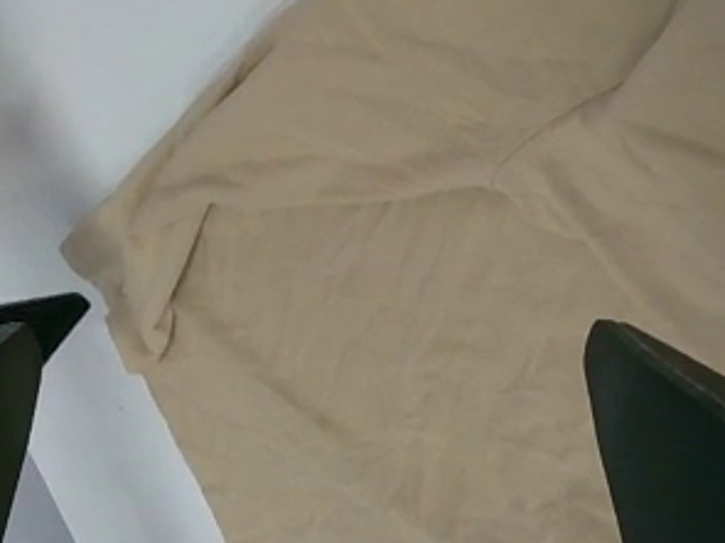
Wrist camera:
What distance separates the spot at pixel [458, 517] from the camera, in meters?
The camera sees the spot at pixel [458, 517] at a depth of 0.505 meters.

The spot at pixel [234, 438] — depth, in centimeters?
The spot at pixel [234, 438] sits 63.9 centimeters from the camera.

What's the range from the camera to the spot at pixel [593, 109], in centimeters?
From the viewpoint of this photo, the spot at pixel [593, 109] is 34.4 centimeters away.

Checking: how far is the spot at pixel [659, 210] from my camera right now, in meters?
From the lens, the spot at pixel [659, 210] is about 0.344 meters away.

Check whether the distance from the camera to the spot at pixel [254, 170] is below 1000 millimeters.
yes

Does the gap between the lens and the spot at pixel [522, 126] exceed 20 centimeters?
yes

